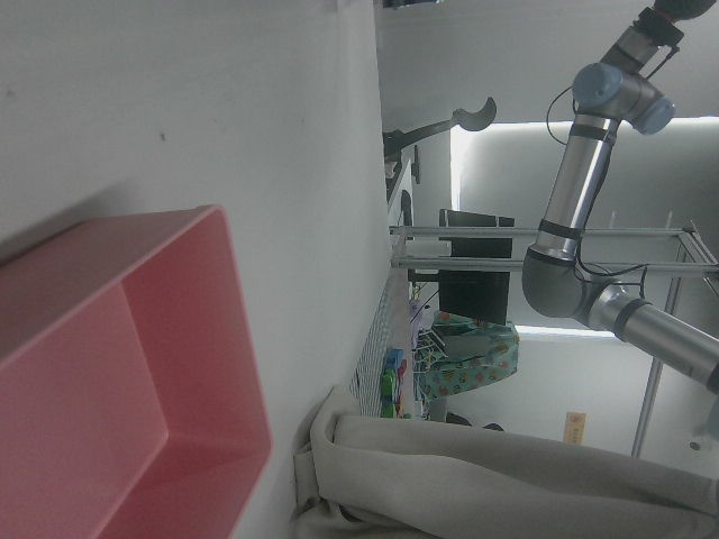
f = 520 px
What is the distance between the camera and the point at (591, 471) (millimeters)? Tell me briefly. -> The point at (591, 471) has a depth from the camera of 798 mm.
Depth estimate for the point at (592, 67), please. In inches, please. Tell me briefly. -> From where the picture was taken, the point at (592, 67) is about 35.7 in away.
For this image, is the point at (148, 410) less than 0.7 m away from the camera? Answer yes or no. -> yes
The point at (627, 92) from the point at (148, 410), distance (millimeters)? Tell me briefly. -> The point at (627, 92) and the point at (148, 410) are 909 mm apart.
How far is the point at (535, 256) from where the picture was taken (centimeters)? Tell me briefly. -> Relative to the camera, the point at (535, 256) sits at a depth of 100.4 cm.
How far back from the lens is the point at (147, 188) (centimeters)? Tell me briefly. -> Relative to the camera, the point at (147, 188) sits at a depth of 44.5 cm.
